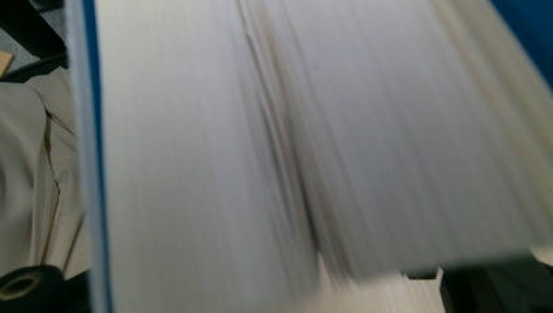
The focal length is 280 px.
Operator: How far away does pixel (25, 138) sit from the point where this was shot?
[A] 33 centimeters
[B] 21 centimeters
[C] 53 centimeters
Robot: [A] 33 centimeters
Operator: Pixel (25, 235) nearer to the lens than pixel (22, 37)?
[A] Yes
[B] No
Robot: [A] Yes
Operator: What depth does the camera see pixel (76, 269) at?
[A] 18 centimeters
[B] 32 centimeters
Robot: [B] 32 centimeters
